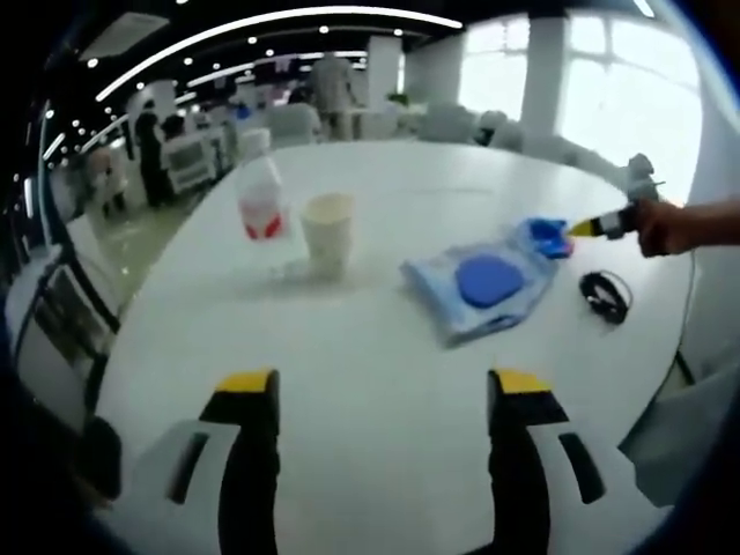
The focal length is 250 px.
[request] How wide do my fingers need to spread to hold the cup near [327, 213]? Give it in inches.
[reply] 2.0 in.
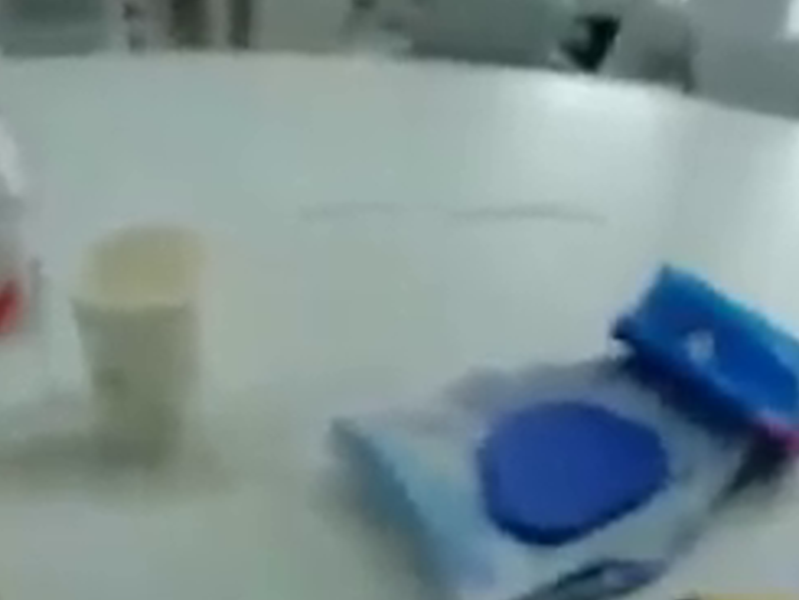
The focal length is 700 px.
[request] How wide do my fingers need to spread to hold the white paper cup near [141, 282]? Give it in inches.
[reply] 1.9 in.
